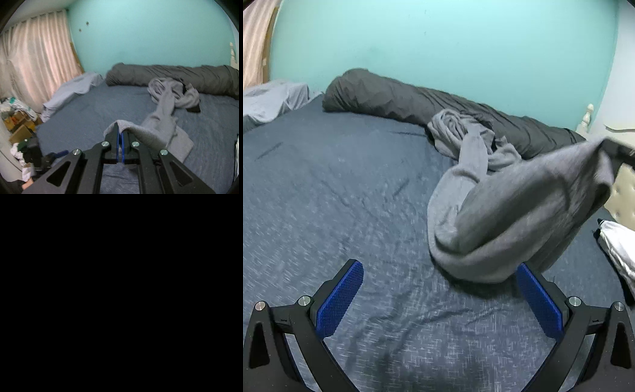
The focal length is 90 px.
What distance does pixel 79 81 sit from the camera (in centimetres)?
144.5

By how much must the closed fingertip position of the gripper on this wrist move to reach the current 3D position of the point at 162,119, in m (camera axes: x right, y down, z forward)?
(0.235, 0.057, 0.332)

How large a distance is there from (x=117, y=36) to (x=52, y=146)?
146.8 centimetres

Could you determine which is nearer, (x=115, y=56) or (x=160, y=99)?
(x=160, y=99)

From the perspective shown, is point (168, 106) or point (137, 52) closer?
point (168, 106)

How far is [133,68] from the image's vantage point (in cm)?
103.3

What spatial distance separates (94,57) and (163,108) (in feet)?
4.904

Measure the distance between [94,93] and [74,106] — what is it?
0.310 m

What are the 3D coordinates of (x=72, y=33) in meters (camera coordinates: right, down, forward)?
(-1.061, -1.550, 1.426)

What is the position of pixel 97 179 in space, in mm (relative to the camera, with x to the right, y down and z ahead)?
(-15, 53, 45)

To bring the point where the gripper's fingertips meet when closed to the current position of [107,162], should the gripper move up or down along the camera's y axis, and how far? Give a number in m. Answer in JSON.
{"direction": "down", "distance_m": 0.019}

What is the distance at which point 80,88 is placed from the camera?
4.006ft

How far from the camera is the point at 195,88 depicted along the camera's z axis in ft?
1.973

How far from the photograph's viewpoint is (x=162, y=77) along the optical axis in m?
0.787

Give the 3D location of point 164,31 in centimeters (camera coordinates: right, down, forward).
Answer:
(50.9, -80.6, 70.9)

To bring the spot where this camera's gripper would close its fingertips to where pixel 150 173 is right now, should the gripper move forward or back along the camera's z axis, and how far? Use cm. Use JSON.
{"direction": "back", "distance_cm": 8.1}

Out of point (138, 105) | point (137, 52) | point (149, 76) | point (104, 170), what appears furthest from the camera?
point (137, 52)

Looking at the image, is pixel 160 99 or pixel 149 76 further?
pixel 149 76

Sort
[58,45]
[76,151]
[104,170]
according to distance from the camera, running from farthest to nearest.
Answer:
1. [58,45]
2. [104,170]
3. [76,151]

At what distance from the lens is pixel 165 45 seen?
0.812 metres

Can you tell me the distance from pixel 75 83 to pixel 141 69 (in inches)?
42.38

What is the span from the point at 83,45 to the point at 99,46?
0.445 m

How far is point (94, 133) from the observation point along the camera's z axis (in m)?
0.577

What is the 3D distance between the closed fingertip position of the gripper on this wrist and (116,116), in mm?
545

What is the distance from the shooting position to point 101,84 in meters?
1.341

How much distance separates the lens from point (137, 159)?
70 millimetres

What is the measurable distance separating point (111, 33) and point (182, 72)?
3.610 feet
